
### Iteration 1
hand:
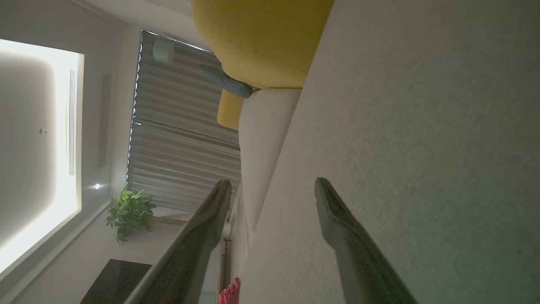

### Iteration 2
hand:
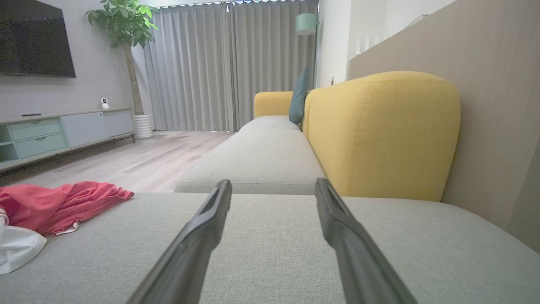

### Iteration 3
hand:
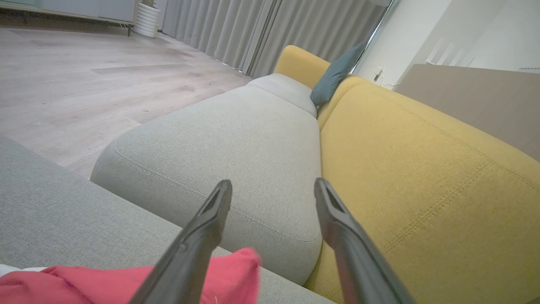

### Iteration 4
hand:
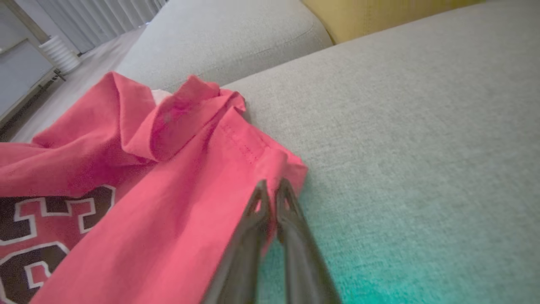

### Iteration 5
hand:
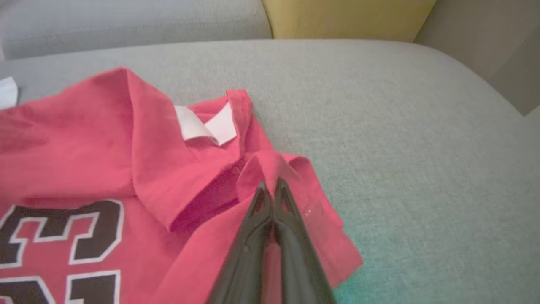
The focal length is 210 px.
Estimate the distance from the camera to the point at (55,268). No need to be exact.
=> 0.1 m
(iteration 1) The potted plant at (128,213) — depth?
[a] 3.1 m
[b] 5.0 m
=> [a] 3.1 m
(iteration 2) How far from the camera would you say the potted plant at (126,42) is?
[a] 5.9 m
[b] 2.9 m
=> [b] 2.9 m
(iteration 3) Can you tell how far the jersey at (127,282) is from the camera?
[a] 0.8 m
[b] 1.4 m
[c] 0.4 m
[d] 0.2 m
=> [d] 0.2 m
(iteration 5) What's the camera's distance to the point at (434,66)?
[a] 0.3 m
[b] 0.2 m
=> [a] 0.3 m
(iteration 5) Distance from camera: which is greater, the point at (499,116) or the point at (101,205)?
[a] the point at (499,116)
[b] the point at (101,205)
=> [a] the point at (499,116)
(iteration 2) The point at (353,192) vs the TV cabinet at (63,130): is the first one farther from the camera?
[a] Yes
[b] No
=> [b] No
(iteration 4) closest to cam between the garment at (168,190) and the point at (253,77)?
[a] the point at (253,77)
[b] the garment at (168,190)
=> [b] the garment at (168,190)
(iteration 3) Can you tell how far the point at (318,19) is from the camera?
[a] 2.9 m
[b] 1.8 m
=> [a] 2.9 m
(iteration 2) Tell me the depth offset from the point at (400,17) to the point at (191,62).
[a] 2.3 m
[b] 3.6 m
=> [a] 2.3 m
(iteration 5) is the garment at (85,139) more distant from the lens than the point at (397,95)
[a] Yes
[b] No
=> [b] No
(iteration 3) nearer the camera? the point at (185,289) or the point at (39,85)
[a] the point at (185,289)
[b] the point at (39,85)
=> [a] the point at (185,289)
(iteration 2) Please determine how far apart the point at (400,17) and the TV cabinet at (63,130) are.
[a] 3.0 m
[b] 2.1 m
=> [a] 3.0 m
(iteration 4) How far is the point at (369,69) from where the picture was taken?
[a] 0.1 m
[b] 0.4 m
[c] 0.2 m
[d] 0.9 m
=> [c] 0.2 m
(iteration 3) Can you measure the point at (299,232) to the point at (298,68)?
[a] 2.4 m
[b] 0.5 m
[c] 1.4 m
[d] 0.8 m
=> [a] 2.4 m
